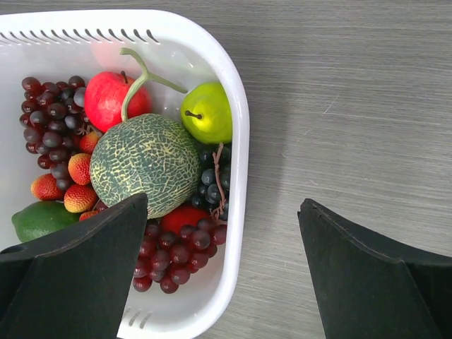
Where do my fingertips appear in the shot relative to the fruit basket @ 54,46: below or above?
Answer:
In the shot, the fingertips are below the fruit basket @ 54,46.
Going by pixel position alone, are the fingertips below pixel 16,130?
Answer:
Yes.
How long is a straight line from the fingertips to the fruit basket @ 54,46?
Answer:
I'd put it at 25.5 cm.
